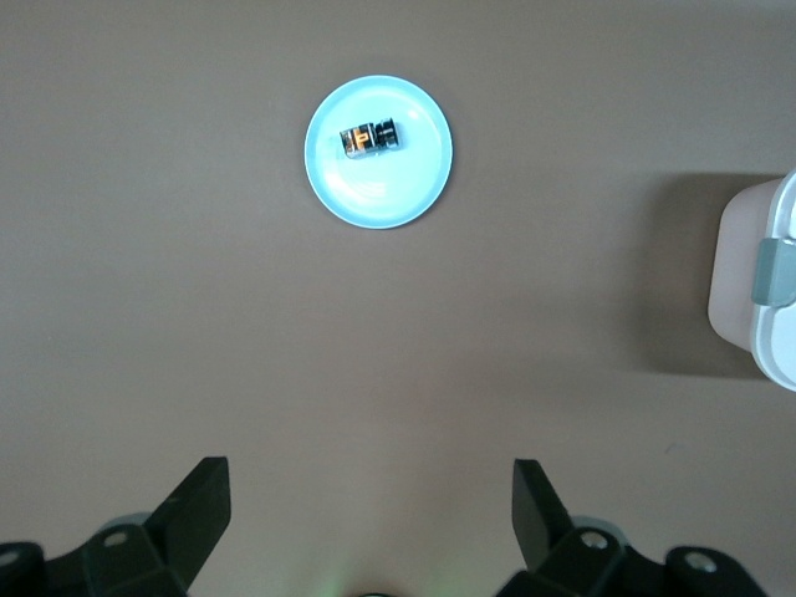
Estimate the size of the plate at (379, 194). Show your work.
Real size ≈ 18.6 cm
Opposite edges: (378, 76), (378, 229)
Size in pixels = 229 − 76 = 153 px
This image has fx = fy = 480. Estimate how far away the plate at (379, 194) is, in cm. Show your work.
Distance from the camera = focal length × real size / size in pixels = 480 × 18.6 / 153 = 58.4 cm
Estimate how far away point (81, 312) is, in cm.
67.9
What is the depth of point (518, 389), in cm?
64.9
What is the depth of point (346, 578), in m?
0.711
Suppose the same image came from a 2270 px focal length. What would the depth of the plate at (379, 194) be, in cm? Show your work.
Distance from the camera = focal length × real size / size in pixels = 2270 × 18.6 / 153 = 276.0 cm
